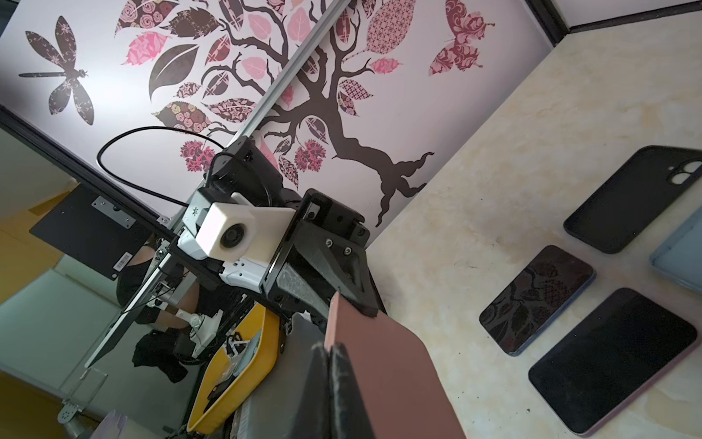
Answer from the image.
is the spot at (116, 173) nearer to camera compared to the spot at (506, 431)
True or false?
False.
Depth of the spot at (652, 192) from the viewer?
38.8 cm.
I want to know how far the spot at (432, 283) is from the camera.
57.2 cm.
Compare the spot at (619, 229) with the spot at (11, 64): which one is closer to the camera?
The spot at (619, 229).
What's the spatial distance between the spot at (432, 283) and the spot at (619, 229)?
27.4 cm.
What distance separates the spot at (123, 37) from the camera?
58.5 cm.
